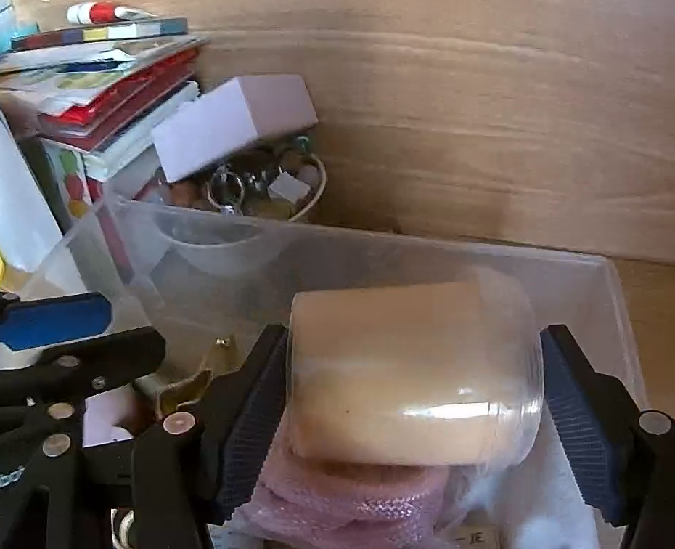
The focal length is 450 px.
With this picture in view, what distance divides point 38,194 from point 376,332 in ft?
0.665

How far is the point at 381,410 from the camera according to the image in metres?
0.111

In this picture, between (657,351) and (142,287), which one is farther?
(142,287)

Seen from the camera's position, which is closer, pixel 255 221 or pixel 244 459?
pixel 244 459

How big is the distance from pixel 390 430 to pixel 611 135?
21.2 centimetres

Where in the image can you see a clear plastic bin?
[624, 322]

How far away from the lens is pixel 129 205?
21.7cm

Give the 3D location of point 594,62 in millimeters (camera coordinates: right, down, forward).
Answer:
(134, -112, 189)

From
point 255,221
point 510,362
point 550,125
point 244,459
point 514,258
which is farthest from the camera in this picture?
point 550,125

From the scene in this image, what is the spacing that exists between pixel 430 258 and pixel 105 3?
290 mm

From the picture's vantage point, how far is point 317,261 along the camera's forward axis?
206mm

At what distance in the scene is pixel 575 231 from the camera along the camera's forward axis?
0.862 feet

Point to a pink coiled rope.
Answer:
(348, 503)

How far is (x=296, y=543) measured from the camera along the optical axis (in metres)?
0.114

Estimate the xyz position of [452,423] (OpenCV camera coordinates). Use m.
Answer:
(0.028, 0.038, 0.107)

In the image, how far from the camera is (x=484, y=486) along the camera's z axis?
0.128 meters

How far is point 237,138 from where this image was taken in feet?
0.696

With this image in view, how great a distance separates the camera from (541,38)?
19.2 cm

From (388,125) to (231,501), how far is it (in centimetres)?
23.3
